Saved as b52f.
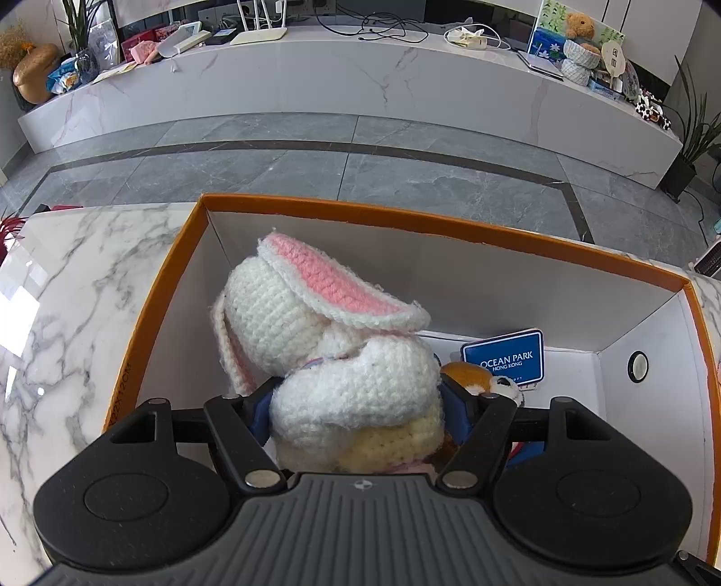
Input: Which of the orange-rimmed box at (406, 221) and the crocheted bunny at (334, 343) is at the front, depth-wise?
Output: That would be the crocheted bunny.
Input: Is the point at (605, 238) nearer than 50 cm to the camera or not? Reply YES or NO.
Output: NO.
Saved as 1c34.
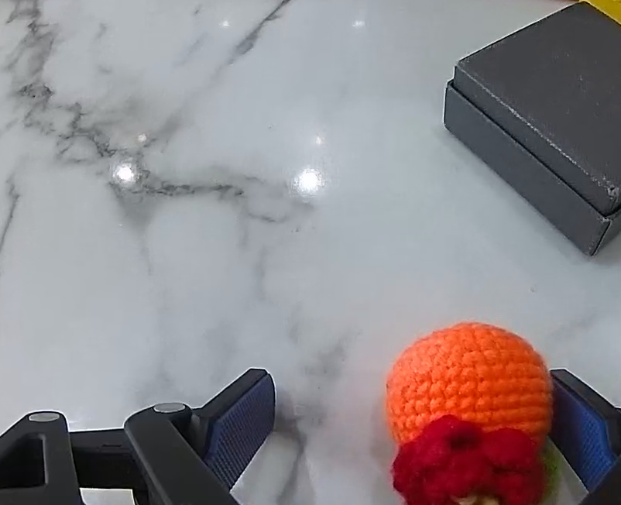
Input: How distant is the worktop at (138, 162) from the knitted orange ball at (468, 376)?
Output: Around 16.1 cm.
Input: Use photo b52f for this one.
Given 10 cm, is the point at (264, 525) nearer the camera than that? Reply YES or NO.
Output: YES.
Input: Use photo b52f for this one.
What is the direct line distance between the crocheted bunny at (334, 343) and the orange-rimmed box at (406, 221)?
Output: It's about 7.1 cm.
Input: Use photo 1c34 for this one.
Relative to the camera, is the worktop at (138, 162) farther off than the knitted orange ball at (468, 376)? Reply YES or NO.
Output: YES.
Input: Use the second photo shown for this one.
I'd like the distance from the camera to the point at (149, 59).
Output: Close to 25.8 cm.
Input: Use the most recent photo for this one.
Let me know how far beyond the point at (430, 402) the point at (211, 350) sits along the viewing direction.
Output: Approximately 6.2 cm.
